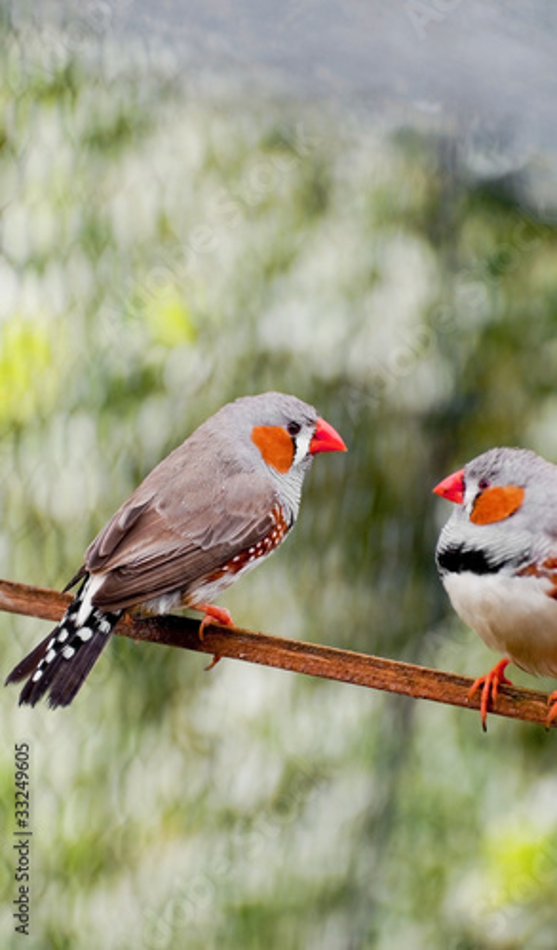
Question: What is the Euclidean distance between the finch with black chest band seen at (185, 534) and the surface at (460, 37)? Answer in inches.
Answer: 9.2 in.

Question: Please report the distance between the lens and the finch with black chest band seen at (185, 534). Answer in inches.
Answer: 15.8 in.

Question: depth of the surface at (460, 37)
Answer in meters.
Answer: 0.554 m.

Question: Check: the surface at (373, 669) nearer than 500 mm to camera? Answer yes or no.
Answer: Yes.

